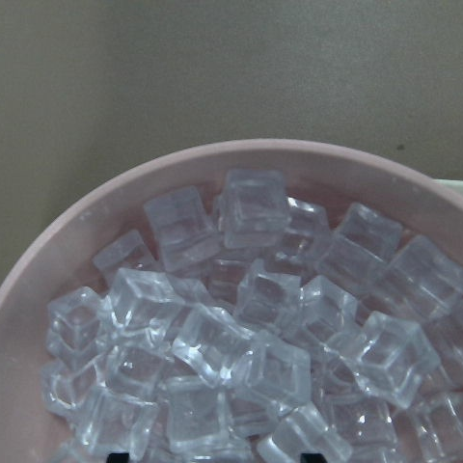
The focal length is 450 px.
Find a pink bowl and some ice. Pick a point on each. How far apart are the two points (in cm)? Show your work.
Pink bowl: at (4, 424), depth ~ 16.7 cm
Ice: at (186, 235), depth ~ 16.9 cm
Difference across the image ~ 9.8 cm
Depth difference = 16.9 - 16.7 = 0.2 cm
Total distance = sqrt(difference across the image**2 + depth difference**2) = sqrt(9.8**2 + 0.2**2) = 9.8 cm
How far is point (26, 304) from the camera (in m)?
0.164
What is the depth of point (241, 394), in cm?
17.1
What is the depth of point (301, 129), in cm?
23.8
